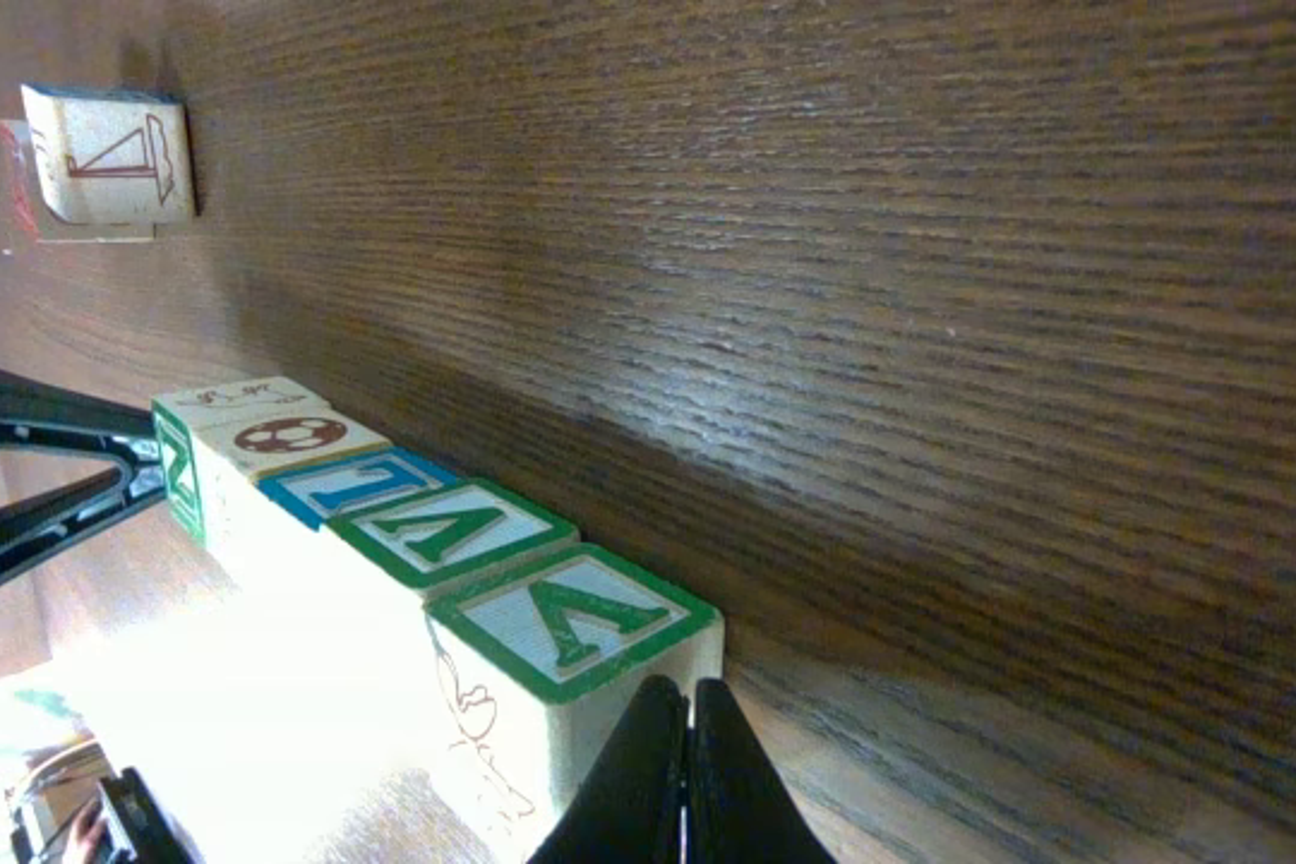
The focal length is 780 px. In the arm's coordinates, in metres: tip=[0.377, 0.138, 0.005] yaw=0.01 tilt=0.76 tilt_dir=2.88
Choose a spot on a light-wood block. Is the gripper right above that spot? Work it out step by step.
Light-wood block: at (555, 634)
Going straight down, the gripper lands at: (678, 716)
Error right in the picture ≈ -0.015 m
Error up in the picture ≈ 0.008 m
Picture right, in the arm's axes = (cos(yaw), sin(yaw)) = (cos(0.01), sin(0.01)) = (1.000, 0.010)
Picture up, in the arm's axes = (-sin(yaw), cos(yaw)) = (-0.010, 1.000)
Move = error right × picture right + error up × picture up = -0.015 × (1.000, 0.010) + 0.008 × (-0.010, 1.000) = (-0.015, 0.008) m
Goal = tip + move = (0.377, 0.138) + (-0.015, 0.008) = (0.362, 0.146) m
Distance to move = √((-0.015)² + 0.008²) = 0.017 m
Lined up (within 0.02 m)? 0.017 < 0.02, so yes
